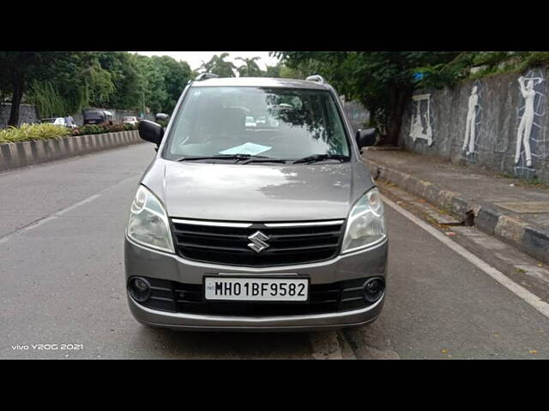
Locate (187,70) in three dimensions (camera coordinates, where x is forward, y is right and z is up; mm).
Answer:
(77688, -14396, 22338)

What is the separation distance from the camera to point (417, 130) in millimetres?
15938

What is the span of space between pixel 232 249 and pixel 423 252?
11.2 ft

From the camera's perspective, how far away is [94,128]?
846 inches

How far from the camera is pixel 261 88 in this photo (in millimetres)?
4289

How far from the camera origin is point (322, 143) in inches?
152

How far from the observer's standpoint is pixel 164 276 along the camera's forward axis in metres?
2.77

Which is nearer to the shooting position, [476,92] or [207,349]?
[207,349]

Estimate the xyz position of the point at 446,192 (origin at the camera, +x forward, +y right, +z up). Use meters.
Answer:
(8.06, 2.95, 0.23)

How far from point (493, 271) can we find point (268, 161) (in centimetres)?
283

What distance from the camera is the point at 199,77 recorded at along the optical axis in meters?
4.59

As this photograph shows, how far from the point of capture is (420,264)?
5.02 m

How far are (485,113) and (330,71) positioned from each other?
8.11m

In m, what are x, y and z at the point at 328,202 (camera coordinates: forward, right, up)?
(2.89, 0.34, 0.02)

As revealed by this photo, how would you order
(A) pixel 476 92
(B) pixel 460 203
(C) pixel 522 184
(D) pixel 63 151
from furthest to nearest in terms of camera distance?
1. (D) pixel 63 151
2. (A) pixel 476 92
3. (C) pixel 522 184
4. (B) pixel 460 203

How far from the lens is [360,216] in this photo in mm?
2934

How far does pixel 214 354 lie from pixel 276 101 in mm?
2256

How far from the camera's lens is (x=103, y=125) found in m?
23.4

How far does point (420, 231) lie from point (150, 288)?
4.58 metres

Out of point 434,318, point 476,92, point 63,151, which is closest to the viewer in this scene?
point 434,318

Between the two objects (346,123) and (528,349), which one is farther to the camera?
(346,123)

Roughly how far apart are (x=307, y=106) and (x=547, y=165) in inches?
249

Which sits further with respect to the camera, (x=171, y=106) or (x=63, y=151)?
(x=171, y=106)
